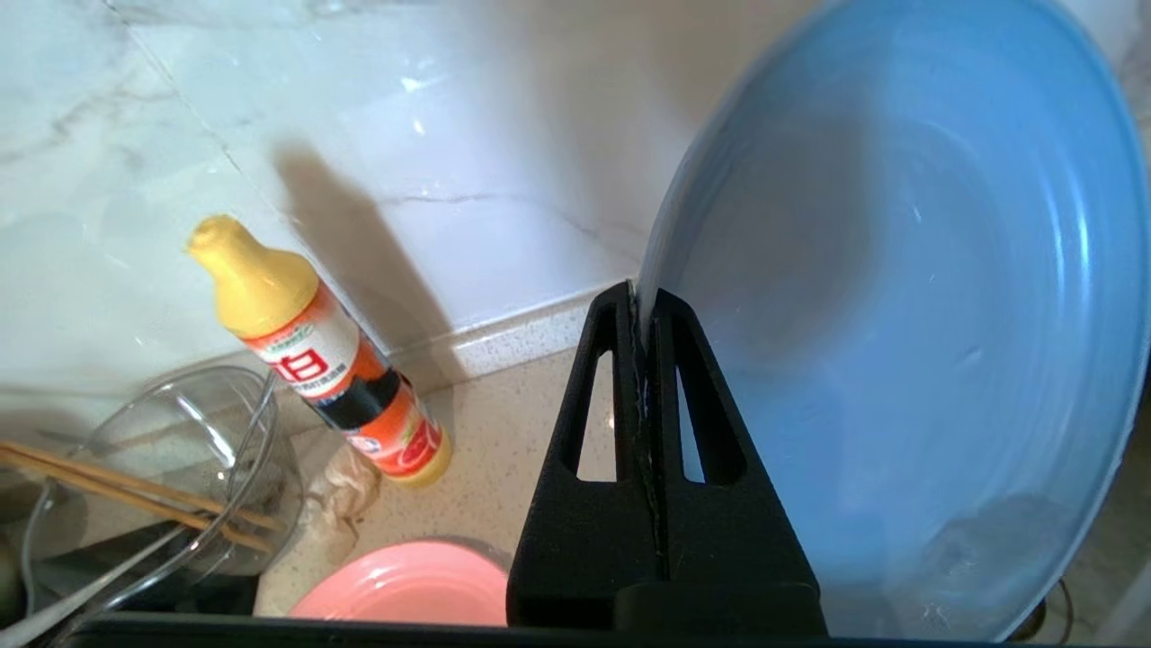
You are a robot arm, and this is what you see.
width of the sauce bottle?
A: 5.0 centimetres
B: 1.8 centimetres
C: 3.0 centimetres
A
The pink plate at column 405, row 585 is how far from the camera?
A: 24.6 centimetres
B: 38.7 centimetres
B
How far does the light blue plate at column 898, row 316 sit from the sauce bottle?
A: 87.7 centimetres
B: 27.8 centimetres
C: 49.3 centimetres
B
